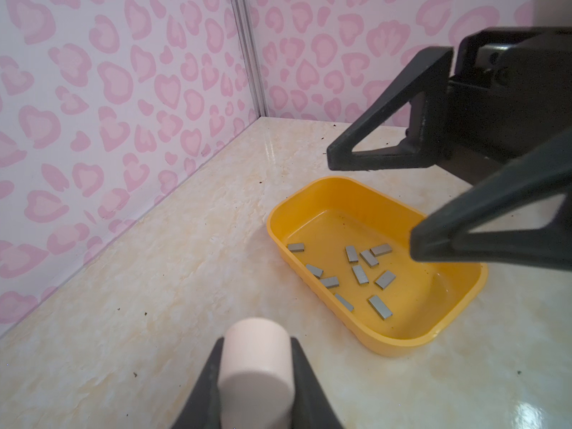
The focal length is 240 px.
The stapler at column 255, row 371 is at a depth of six centimetres.
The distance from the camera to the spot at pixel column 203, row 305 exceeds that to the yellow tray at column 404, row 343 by twelve centimetres.
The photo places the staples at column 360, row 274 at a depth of thirty-five centimetres.
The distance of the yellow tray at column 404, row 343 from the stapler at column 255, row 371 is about twenty-two centimetres.
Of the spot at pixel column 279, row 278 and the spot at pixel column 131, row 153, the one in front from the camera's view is the spot at pixel column 279, row 278.
